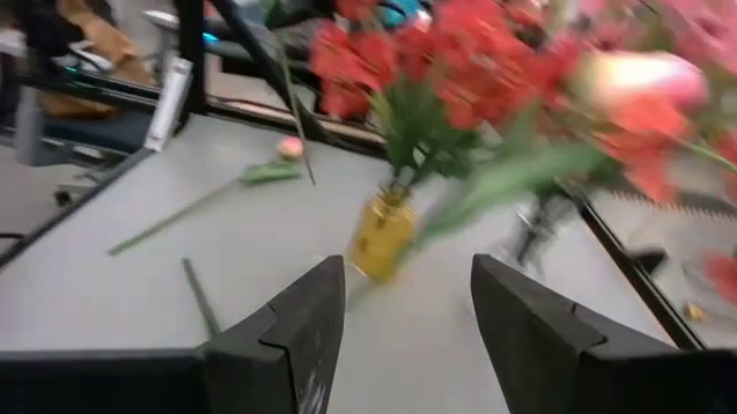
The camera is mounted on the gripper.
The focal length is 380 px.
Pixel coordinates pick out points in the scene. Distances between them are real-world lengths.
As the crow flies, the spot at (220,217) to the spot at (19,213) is 63.2 in.
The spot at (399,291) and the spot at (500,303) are 13.8 in apart.
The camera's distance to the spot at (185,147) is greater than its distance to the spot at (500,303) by 19.2 in.
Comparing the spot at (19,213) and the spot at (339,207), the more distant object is the spot at (19,213).
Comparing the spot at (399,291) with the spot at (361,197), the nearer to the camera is the spot at (399,291).
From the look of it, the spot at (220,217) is 18.2 in from the camera.
